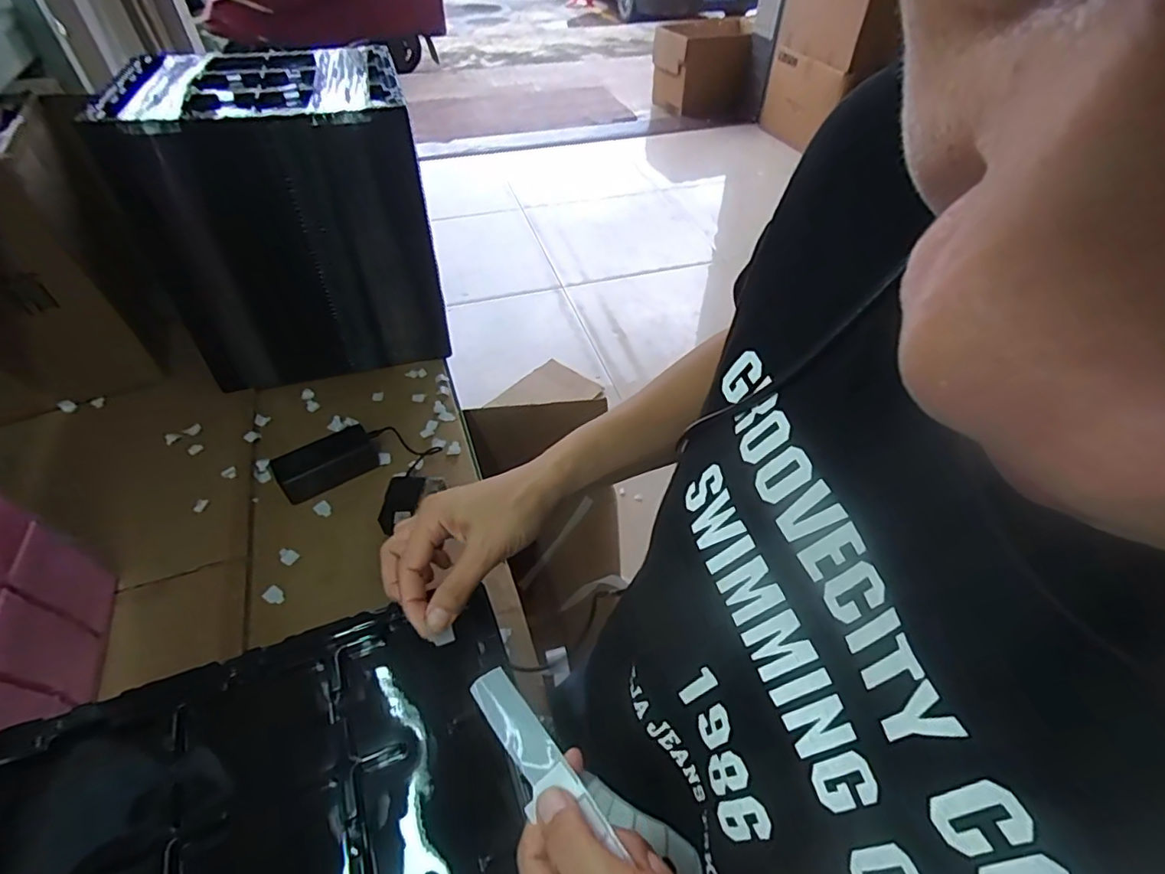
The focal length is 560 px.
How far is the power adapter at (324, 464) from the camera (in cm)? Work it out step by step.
Opposite edges: (278, 485), (375, 442)
Physical size ~ 15.0 cm
Apparent size = sqrt((375 - 278)**2 + (485 - 442)**2) = 106 px
Distance = focal length * physical size / apparent size = 560 * 15.0 / 106 = 79.2 cm
